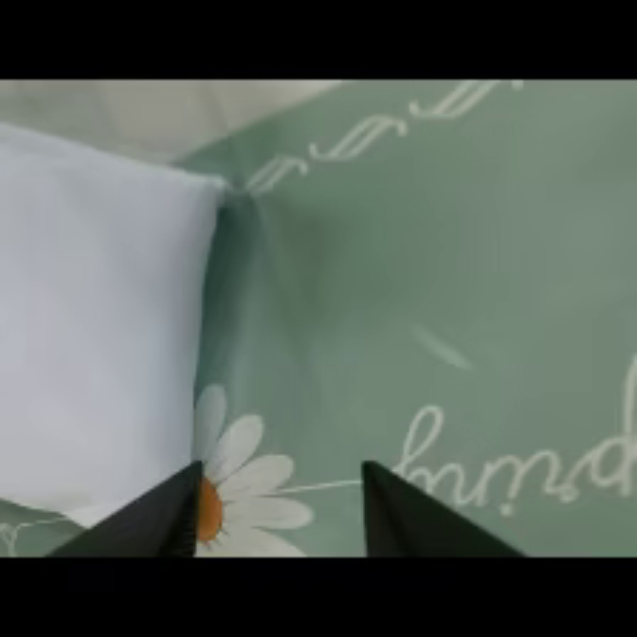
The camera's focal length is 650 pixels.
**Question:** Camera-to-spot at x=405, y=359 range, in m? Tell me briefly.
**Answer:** About 0.224 m from the camera.

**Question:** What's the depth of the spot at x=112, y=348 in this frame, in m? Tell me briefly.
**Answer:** It's 0.256 m away.

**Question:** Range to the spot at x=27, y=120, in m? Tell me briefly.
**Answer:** Depth: 0.274 m.

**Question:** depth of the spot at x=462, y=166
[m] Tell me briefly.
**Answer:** It's about 0.200 m away.

